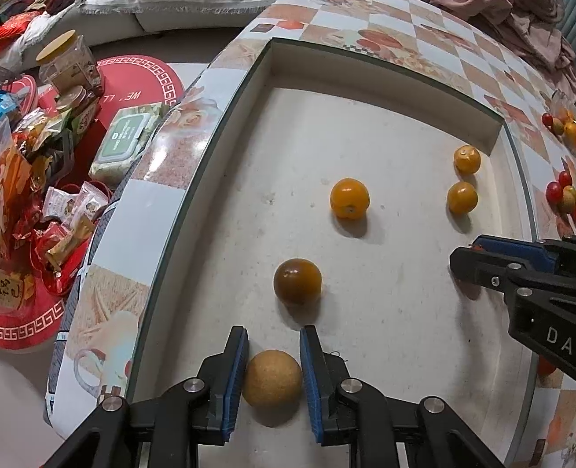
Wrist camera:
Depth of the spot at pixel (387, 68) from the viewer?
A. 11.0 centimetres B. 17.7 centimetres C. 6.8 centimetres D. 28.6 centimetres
B

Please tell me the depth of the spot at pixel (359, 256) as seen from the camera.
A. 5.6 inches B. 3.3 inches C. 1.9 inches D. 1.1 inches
A

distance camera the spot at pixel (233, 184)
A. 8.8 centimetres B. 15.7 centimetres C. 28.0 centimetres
B

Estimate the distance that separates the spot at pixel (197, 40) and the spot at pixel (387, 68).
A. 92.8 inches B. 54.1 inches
B

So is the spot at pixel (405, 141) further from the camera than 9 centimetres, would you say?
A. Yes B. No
A

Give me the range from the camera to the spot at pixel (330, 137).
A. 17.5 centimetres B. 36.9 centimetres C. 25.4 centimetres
A

